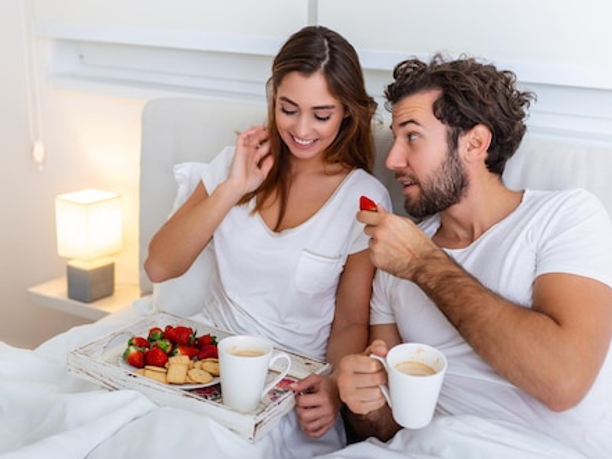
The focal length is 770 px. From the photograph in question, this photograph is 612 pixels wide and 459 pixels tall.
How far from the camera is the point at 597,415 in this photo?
1.34 metres

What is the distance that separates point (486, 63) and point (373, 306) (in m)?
0.64

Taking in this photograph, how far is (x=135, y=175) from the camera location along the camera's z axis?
2529mm

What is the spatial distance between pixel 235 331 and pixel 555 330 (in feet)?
2.51

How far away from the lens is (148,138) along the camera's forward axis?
2139mm

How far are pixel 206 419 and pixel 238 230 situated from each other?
58 centimetres

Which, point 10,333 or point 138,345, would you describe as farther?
point 10,333

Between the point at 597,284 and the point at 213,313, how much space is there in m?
0.90

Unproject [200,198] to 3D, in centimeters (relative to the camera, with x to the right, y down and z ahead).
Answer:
(-25, -7, 183)

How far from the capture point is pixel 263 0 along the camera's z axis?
83.2 inches

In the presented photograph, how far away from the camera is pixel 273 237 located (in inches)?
67.7

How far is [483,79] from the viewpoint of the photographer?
1.51 metres

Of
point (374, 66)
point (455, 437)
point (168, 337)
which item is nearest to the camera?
point (455, 437)

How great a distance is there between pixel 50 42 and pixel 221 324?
133 cm

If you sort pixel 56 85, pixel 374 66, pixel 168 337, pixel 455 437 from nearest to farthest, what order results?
pixel 455 437
pixel 168 337
pixel 374 66
pixel 56 85

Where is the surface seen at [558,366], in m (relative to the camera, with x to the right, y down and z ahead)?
(0.41, 0.22, 1.24)

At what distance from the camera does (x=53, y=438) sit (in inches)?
48.8

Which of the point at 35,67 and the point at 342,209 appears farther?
the point at 35,67

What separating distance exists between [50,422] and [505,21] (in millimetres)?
1276

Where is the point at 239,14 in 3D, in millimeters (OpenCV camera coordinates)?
(-186, -606, 2162)

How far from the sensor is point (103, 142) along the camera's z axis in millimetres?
2582

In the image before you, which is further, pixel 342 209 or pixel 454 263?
pixel 342 209

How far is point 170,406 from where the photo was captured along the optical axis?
1350 millimetres
